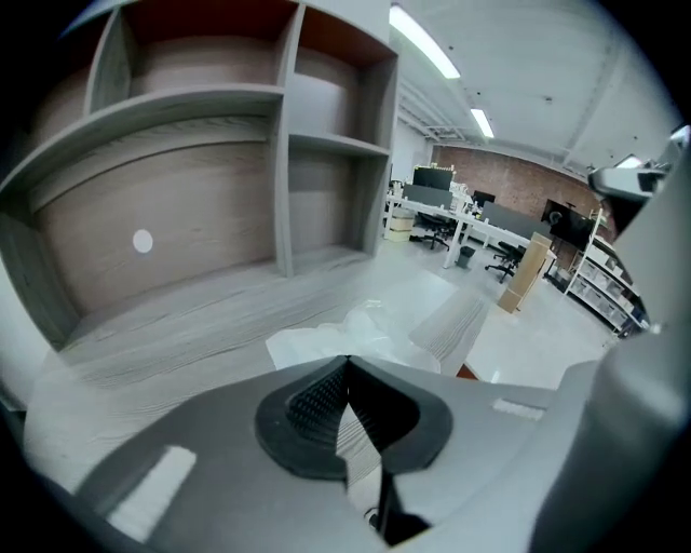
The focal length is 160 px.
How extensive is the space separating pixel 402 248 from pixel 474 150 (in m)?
3.894

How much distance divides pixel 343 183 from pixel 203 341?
48.1cm

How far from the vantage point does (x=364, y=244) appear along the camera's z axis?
485 millimetres

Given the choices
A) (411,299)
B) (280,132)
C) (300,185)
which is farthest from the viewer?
(300,185)

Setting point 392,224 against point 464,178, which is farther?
point 464,178

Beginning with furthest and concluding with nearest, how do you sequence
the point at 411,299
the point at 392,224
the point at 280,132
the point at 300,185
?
the point at 392,224
the point at 300,185
the point at 411,299
the point at 280,132

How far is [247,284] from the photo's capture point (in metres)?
0.296

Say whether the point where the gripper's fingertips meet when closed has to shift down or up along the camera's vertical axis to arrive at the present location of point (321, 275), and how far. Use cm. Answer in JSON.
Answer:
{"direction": "up", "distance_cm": 5.2}

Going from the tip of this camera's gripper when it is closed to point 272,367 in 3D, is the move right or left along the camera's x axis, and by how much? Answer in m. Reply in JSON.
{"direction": "left", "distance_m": 0.096}

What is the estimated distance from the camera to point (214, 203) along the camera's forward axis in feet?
0.872

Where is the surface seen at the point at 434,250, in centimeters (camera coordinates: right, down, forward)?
(162.5, -46.1, 273.5)

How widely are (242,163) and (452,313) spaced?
1.717 ft

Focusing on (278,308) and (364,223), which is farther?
(364,223)

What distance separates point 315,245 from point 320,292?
0.210 m

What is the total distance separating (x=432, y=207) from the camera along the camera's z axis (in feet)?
6.605

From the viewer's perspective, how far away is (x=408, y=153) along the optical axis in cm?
373.9

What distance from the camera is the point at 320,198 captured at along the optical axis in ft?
1.345

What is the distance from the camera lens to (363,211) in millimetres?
452

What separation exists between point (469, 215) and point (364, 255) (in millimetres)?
2092

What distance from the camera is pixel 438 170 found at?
184.0cm

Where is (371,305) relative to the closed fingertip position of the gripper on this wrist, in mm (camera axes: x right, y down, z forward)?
(39, 0, 175)

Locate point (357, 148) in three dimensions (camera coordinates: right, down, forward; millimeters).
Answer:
(26, -270, 293)

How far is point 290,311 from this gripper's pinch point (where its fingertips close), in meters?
0.173

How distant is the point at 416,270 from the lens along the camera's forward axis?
1.351 ft

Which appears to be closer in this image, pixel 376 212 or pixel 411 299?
pixel 411 299

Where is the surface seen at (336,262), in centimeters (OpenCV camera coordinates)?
(-2.4, -3.1, 40.4)

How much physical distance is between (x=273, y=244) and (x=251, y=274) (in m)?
0.106
